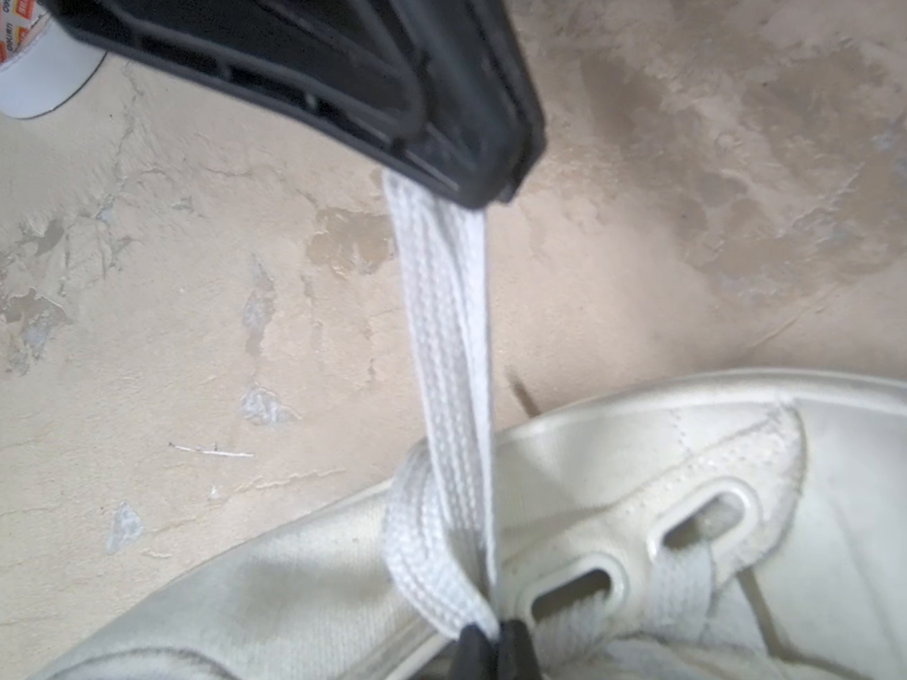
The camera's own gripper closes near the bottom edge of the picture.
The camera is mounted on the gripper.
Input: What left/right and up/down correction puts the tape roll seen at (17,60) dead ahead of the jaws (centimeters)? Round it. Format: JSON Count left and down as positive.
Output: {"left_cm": 24, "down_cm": -11}
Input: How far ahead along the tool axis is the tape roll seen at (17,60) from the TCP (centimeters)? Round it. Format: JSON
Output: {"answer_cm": 24}
